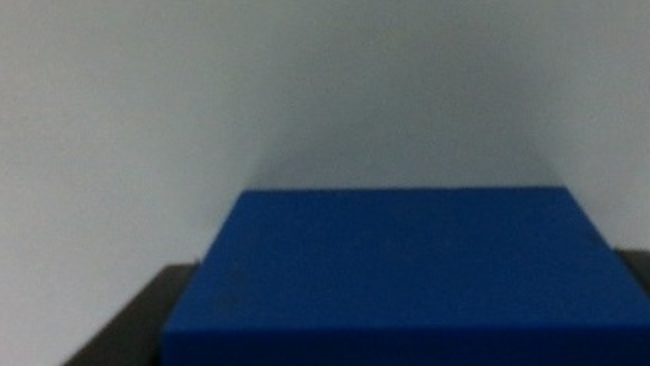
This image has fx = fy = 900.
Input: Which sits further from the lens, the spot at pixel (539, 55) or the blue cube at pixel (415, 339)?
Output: The spot at pixel (539, 55) is the farther one.
